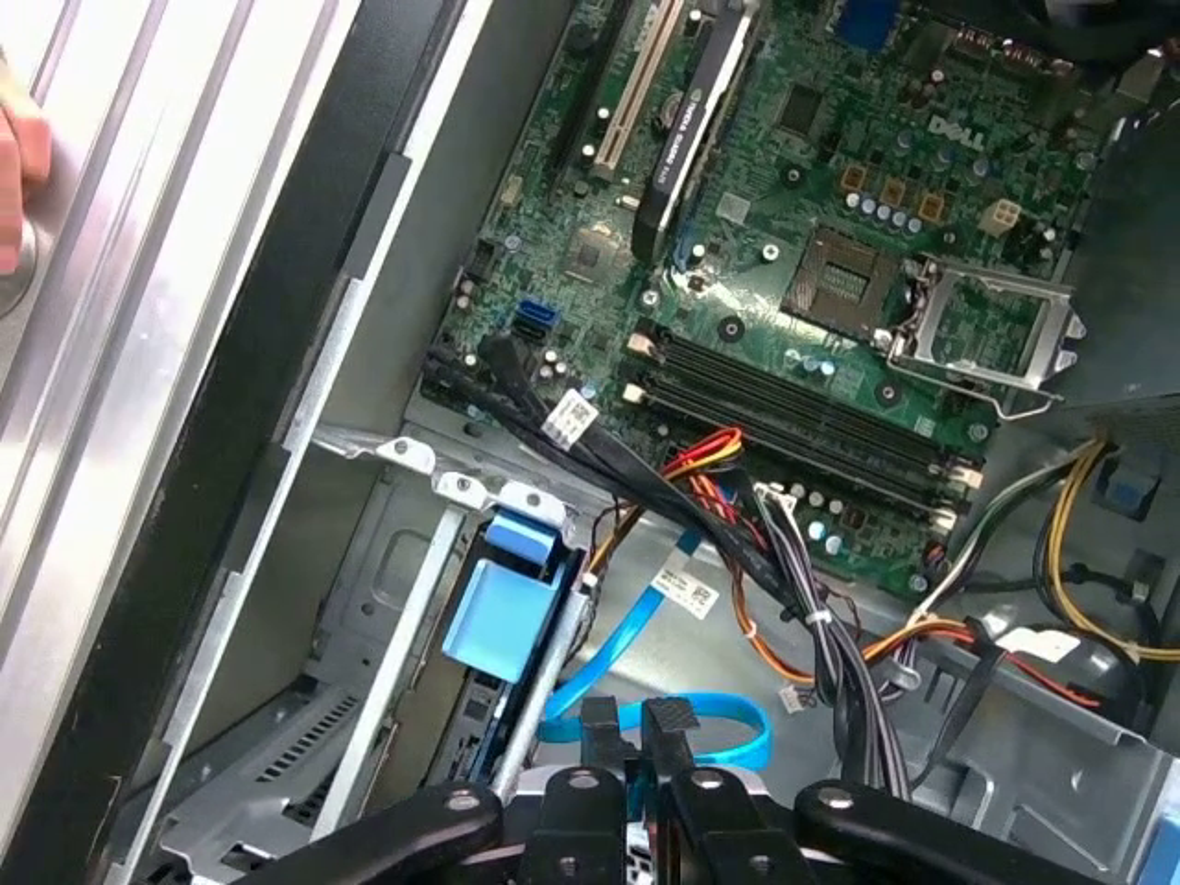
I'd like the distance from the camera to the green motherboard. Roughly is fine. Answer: Estimated at 0.32 metres.
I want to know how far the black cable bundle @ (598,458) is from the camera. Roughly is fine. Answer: I'd estimate 0.25 metres.
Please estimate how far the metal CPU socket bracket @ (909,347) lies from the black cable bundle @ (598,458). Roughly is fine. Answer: It comes to 0.16 metres.
